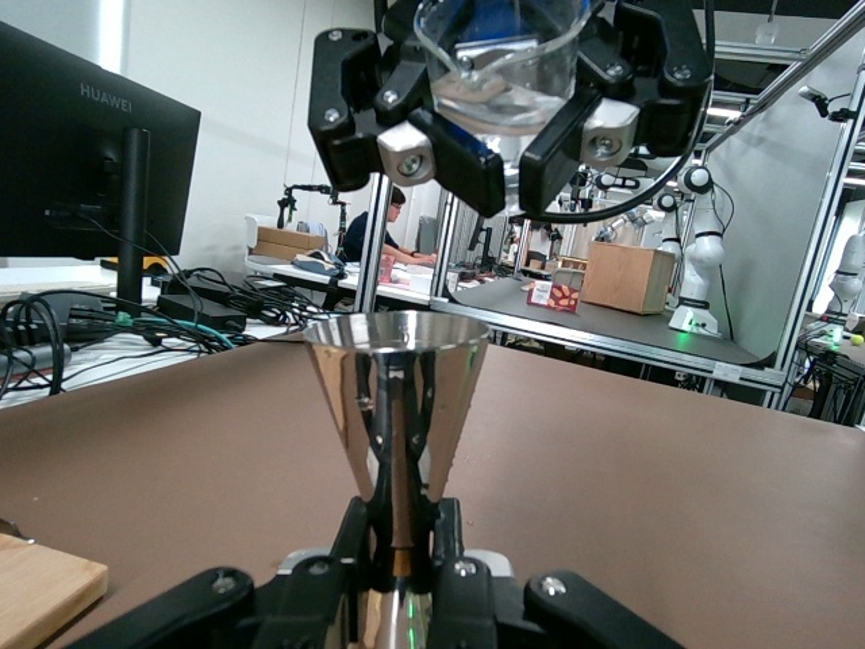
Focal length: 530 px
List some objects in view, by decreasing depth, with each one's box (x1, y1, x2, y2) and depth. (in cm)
- brown cardboard box: [580, 242, 676, 315]; 274.0 cm
- brown cardboard box: [258, 226, 327, 251]; 257.8 cm
- brown cardboard box: [253, 241, 308, 261]; 255.7 cm
- red box: [527, 281, 580, 314]; 239.8 cm
- black computer monitor: [0, 23, 200, 299]; 88.6 cm
- wooden board: [0, 534, 107, 649]; 29.5 cm

